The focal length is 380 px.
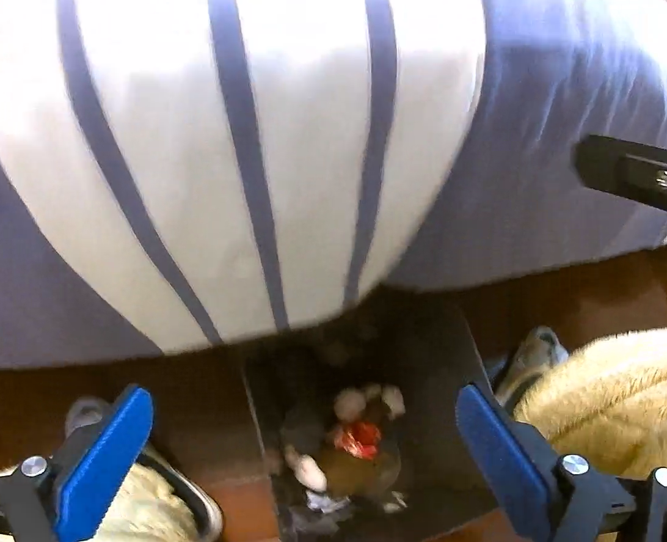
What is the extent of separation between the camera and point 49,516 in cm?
4.4

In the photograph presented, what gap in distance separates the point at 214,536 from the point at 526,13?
55.7cm

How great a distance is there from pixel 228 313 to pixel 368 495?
0.929ft

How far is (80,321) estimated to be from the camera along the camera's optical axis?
0.207 metres

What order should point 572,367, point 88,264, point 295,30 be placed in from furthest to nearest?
point 572,367 → point 88,264 → point 295,30

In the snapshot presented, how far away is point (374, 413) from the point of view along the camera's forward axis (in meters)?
0.406

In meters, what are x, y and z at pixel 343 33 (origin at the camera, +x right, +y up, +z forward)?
(0.005, 0.082, 0.112)

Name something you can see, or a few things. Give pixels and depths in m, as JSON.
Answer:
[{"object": "black bin", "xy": [453, 376], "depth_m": 0.336}, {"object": "brown plush toy", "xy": [354, 464], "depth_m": 0.384}]

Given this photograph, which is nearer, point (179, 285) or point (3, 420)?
point (179, 285)

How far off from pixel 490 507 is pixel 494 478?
0.236 m

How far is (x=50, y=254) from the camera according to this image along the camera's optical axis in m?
0.149

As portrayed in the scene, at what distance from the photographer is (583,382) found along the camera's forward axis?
1.125 feet

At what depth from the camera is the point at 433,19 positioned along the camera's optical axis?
115mm

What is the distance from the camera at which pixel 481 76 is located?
0.437 ft

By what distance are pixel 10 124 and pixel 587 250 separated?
1.497ft

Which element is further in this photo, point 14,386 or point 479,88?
point 14,386

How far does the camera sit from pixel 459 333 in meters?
0.324

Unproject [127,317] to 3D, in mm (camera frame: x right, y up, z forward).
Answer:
(-134, -30, 219)
